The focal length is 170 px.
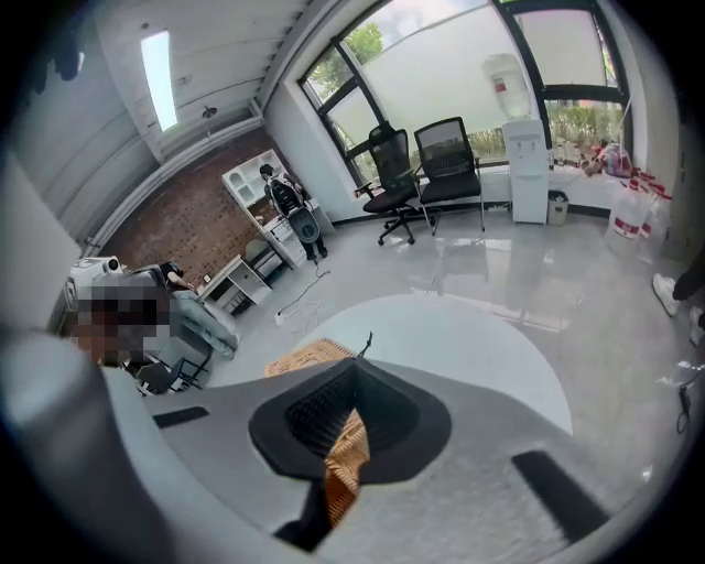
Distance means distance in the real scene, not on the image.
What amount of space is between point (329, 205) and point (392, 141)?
1.883 meters

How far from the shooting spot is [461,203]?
5.269 ft

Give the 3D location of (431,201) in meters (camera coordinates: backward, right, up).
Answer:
(-1.215, 0.615, 0.617)

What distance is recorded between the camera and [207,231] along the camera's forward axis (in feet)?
7.093

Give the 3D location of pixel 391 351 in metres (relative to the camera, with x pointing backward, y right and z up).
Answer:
(-0.266, 0.062, -0.128)

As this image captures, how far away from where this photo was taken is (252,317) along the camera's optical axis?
7.110ft

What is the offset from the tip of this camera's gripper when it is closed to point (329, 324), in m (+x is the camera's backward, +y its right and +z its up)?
(-0.269, -0.052, -0.057)

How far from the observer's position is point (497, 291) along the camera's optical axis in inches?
33.20

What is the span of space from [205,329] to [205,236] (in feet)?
5.281

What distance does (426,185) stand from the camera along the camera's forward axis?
1409 mm

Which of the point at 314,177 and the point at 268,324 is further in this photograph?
the point at 314,177

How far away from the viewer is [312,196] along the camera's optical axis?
3163mm

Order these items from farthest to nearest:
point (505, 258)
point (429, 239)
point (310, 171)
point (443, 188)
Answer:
1. point (310, 171)
2. point (429, 239)
3. point (443, 188)
4. point (505, 258)

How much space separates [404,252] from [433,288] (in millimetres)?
564

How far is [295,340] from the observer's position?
138.9cm

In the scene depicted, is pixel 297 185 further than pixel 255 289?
No

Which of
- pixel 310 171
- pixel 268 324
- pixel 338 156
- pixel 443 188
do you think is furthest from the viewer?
pixel 310 171

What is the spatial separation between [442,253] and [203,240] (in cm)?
336.4

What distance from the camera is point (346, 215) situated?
2.995 meters

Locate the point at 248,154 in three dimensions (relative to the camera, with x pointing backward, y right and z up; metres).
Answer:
(-2.299, -1.937, 2.214)

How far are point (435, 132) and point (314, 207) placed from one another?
7.082 ft

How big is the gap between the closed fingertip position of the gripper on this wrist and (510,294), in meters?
1.153

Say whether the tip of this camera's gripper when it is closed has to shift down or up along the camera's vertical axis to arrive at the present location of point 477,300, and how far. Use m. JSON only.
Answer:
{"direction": "down", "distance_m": 0.090}

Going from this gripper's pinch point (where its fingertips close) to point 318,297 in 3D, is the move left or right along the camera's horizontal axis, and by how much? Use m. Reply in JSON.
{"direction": "left", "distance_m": 0.376}

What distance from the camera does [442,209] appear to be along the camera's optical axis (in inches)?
70.68

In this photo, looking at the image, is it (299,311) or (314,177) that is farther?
(314,177)

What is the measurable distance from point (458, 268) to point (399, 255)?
598 mm
